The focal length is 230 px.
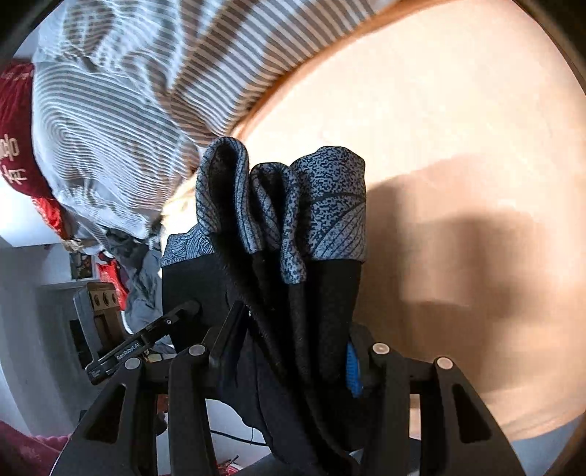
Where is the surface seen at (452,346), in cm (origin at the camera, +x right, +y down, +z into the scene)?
(13.0, 7.8, 13.1)

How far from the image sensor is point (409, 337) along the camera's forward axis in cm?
16.0

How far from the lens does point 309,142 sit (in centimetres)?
25.1

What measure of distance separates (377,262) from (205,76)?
32.4 cm

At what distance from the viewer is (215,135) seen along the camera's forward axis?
1.285 feet

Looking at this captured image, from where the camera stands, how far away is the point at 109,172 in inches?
17.43

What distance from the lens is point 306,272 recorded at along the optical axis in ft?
0.29

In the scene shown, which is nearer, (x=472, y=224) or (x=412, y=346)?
(x=472, y=224)

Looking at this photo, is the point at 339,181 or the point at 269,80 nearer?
the point at 339,181

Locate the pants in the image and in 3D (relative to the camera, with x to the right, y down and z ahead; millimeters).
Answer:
(330, 300), at (17, 21, 87)

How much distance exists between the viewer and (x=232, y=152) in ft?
0.28

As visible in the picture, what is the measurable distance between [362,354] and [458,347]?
124 millimetres

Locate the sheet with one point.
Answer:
(476, 110)

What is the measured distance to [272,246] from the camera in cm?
8.8

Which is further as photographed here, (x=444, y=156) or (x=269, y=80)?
(x=269, y=80)

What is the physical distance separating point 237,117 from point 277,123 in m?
0.08

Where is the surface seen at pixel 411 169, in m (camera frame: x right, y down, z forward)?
(0.102, -0.065, 0.159)

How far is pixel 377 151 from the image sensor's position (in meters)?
0.18

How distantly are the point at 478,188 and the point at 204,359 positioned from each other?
0.640 ft
